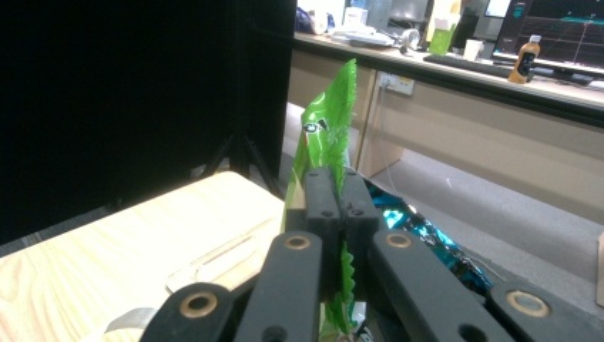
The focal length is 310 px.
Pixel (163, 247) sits 42.6 centimetres from the camera.
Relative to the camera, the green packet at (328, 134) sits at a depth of 12.9 centimetres.
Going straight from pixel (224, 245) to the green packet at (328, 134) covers 24.8 centimetres.
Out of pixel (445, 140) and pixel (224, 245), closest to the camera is pixel (224, 245).
